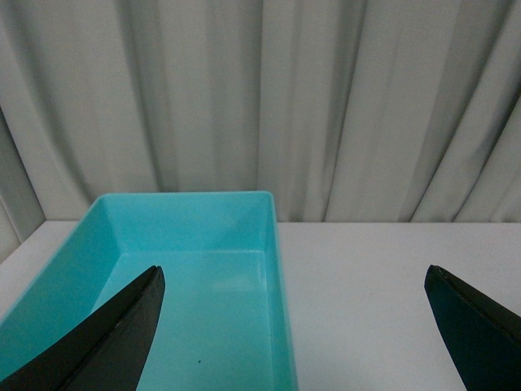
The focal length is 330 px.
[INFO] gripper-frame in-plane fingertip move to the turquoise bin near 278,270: Right: 0.9 cm, down: 15.1 cm.
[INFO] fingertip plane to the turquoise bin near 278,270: 16.5 cm.
